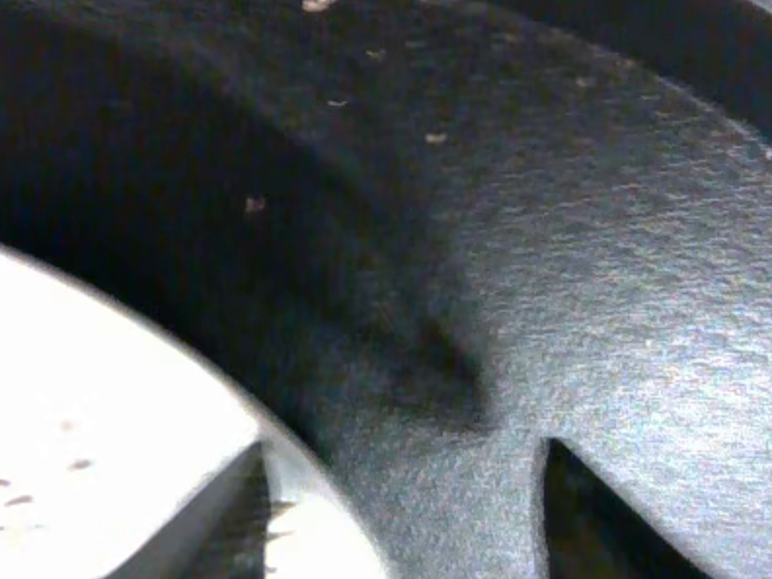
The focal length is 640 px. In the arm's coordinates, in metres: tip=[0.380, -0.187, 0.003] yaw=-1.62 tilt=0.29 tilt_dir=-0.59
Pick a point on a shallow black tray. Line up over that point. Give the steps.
Shallow black tray: pixel (579, 275)
Going straight down, the gripper lands at: (397, 443)
Offset right in the image ≈ 0.029 m
Offset up in the image ≈ 0.028 m
Image right, in the arm's axes = (cos(yaw), sin(yaw)) = (cos(-1.62), sin(-1.62)) = (-0.049, -0.999)
Image up, in the arm's axes = (-sin(yaw), cos(yaw)) = (0.999, -0.049)
Move = offset right × image right + offset up × image up = 0.029 × (-0.049, -0.999) + 0.028 × (0.999, -0.049) = (0.027, -0.030) m
Goal = tip + move = (0.380, -0.187) + (0.027, -0.030) = (0.407, -0.217) m
Length of the move = √(0.027² + (-0.030)²) = 0.040 m
Lined up to begin with (within 0.02 m)? 0.040 ≥ 0.02, so no
